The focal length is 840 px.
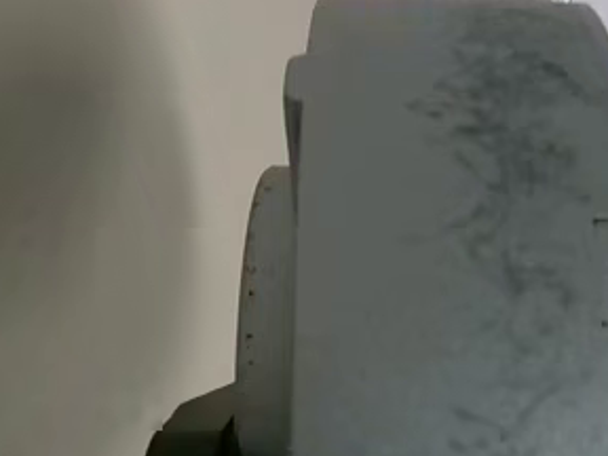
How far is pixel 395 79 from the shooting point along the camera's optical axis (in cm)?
7.6

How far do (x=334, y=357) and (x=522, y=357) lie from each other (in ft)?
0.05

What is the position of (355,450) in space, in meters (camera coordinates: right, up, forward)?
(0.004, -0.017, 0.062)

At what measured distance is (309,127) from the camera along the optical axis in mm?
73

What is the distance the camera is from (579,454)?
6.1 centimetres

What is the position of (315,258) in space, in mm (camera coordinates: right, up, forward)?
(1, -3, 67)

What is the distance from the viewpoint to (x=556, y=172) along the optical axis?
70 millimetres

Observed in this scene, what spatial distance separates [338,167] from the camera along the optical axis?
7.1 cm

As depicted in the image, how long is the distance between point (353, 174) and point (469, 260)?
0.01m

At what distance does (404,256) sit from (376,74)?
19mm

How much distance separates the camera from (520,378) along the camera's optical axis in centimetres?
6.3

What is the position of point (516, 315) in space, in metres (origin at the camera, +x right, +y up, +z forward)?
(0.017, -0.007, 0.065)

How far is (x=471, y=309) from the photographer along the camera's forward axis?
65mm

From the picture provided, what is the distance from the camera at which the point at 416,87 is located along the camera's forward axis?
0.07m

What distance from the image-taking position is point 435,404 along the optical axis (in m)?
0.06
